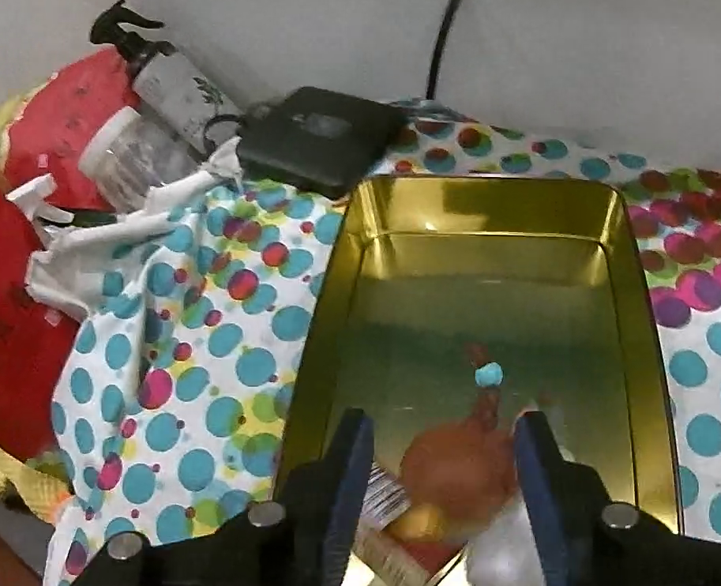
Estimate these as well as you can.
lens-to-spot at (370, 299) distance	28.4 cm
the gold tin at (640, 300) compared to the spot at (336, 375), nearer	the gold tin at (640, 300)
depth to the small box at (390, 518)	20.7 cm
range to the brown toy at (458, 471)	21.4 cm
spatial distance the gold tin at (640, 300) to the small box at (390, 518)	15.7 cm
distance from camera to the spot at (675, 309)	24.4 cm
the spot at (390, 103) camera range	39.7 cm
